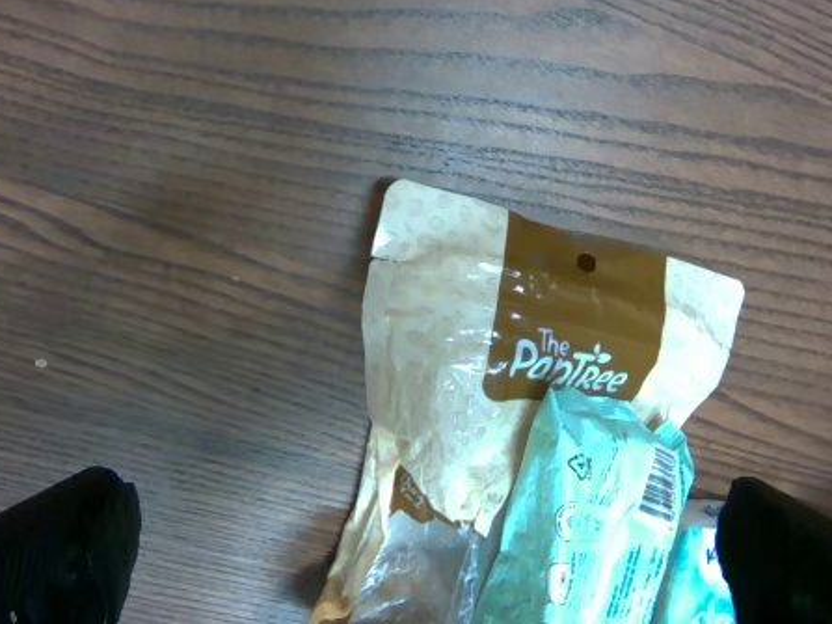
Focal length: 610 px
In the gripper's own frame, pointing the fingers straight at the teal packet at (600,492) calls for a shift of 6 cm right and 8 cm down.
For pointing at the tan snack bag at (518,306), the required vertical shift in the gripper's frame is down.
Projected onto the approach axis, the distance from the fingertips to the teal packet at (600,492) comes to 8 cm.
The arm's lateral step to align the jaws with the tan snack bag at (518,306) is 3 cm right.
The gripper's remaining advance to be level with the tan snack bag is 11 cm.
